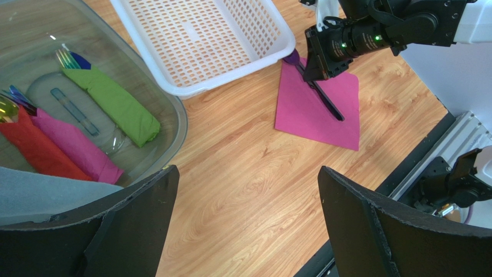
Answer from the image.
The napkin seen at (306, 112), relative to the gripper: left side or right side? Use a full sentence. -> To center on the napkin, the arm must translate right.
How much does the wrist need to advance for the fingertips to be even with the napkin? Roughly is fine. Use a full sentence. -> In the pointing direction, the distance still to close between the jaws and the napkin is 0.32 m.
